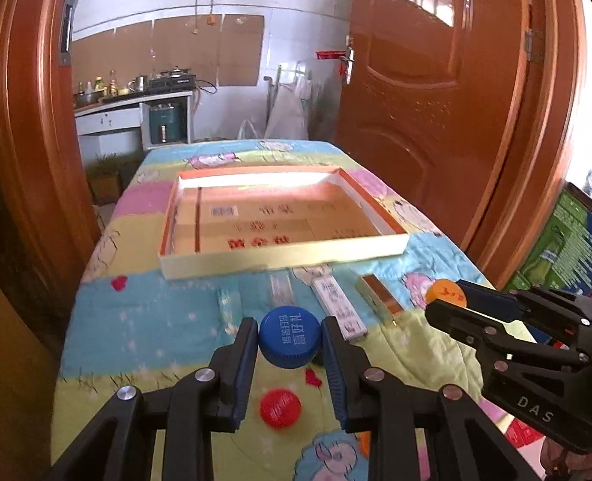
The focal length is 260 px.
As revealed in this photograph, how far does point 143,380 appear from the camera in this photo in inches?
6.32

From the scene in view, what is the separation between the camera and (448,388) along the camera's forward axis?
0.209 feet

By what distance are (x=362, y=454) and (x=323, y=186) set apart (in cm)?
41.6

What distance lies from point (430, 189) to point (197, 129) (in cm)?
184.9

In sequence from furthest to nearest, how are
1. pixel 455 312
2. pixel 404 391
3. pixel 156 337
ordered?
pixel 156 337 > pixel 455 312 > pixel 404 391

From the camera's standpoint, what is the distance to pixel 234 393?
7.0cm

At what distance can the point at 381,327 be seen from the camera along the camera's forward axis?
9.38 inches

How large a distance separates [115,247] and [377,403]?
0.34m

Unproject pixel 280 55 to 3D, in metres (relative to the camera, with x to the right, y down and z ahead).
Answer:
(-0.121, -1.567, 1.816)

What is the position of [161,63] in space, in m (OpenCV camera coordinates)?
(-1.044, -1.430, 1.532)

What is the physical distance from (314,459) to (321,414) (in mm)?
37

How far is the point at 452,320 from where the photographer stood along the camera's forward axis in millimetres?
130

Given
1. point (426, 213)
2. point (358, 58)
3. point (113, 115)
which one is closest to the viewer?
point (426, 213)

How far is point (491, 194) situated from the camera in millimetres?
544

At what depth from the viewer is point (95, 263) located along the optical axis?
0.25 metres

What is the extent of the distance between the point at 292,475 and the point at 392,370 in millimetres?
123

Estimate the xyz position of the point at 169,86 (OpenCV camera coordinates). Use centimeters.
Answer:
(-77.1, -97.0, 129.4)

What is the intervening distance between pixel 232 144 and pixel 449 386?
0.72 meters

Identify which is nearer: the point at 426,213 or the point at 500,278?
the point at 500,278

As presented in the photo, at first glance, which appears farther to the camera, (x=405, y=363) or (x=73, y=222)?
(x=73, y=222)

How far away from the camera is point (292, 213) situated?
37.5 cm

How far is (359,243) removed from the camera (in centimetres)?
30.1
